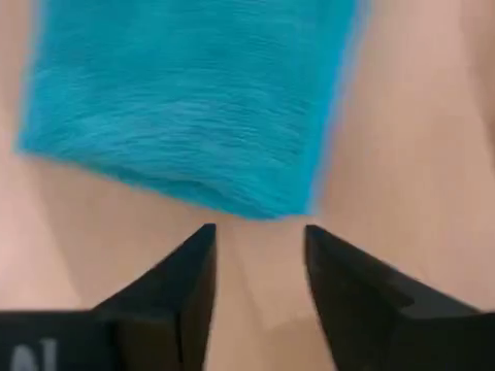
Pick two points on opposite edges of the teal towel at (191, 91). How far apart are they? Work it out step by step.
Physical size ≈ 14.7 cm
Opposite edges: (31, 66), (328, 113)
Size in the image = √((328 - 31)² + (113 - 66)²) = 301 px
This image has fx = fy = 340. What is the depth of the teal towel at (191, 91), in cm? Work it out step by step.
Distance from the camera = focal length × physical size / size in the image = 340 × 14.7 / 301 = 16.6 cm
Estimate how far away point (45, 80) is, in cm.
16.3
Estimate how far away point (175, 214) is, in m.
0.180
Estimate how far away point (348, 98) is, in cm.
16.9
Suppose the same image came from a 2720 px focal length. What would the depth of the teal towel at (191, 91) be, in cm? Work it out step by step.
Distance from the camera = focal length × physical size / size in the image = 2720 × 14.7 / 301 = 132.8 cm
